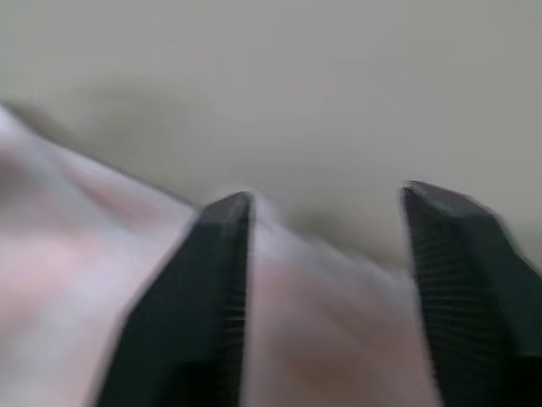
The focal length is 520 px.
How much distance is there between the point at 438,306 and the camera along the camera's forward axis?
81 millimetres

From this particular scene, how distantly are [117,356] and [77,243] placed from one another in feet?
0.410

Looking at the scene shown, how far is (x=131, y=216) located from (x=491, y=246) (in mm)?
133

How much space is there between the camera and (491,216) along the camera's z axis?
0.077 meters

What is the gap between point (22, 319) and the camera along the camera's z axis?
167mm

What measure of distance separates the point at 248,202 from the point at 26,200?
0.483 ft

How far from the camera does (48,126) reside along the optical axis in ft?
0.842

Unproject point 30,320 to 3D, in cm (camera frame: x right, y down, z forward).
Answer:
(-7.6, 3.7, 16.5)

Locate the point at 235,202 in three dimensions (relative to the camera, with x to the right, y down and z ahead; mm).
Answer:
(-6, 0, 90)

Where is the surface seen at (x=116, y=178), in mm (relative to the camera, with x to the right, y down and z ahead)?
(-58, -10, 196)

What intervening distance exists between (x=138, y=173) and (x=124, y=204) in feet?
0.079

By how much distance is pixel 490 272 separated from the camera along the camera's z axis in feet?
0.218

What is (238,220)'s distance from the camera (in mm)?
83

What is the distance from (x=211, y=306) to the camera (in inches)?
2.59

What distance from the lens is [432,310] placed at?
0.084 meters

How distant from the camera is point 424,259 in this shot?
8.8 centimetres
